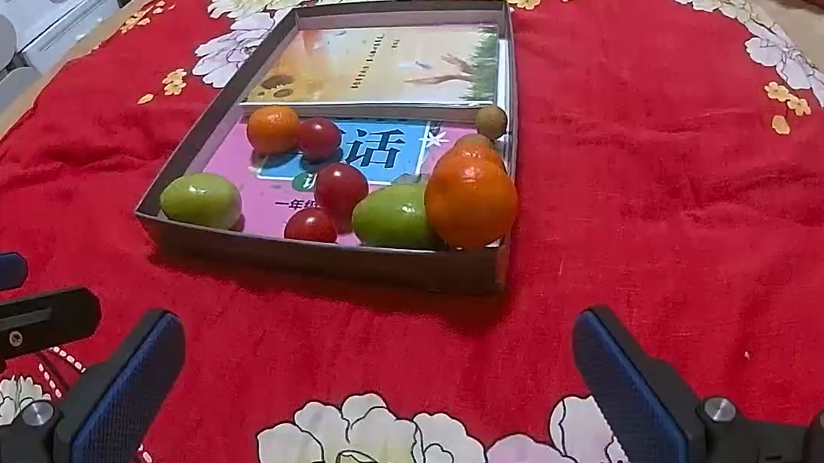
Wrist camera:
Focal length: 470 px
Input: width of the orange seen at column 469, row 194 more than 5.6 centimetres?
Output: no
Input: For a robot that picked up the orange seen at column 469, row 194, which way would it carry it to reach the green fruit seen at column 202, row 197, left or right in the frame?
Output: left
